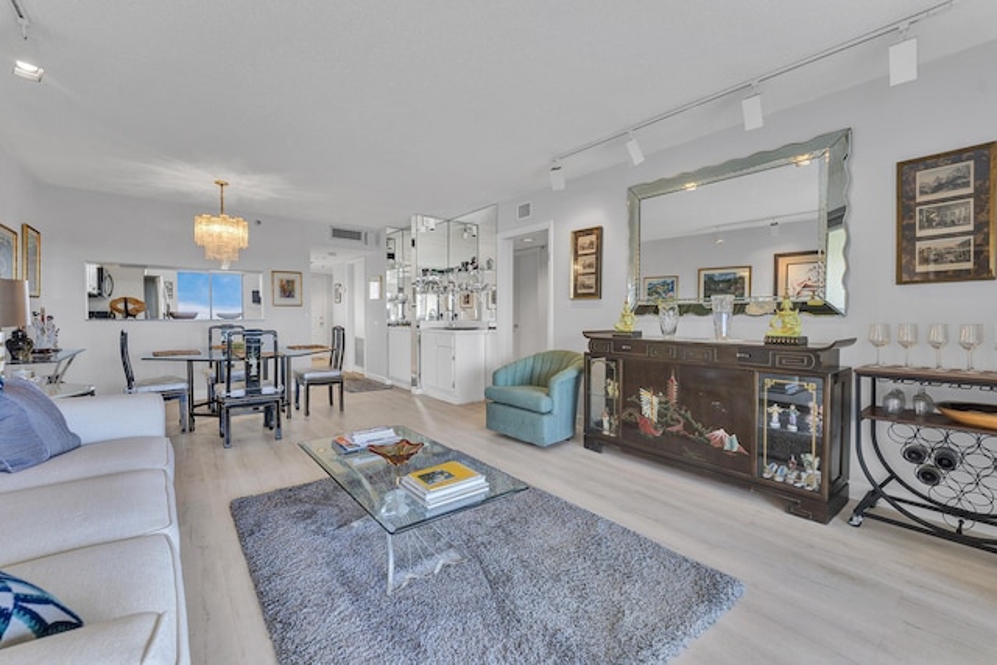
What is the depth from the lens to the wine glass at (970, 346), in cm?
222.9
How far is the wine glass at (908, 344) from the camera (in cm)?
242.8
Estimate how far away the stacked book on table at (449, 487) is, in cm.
189.5
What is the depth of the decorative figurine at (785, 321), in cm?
268.8
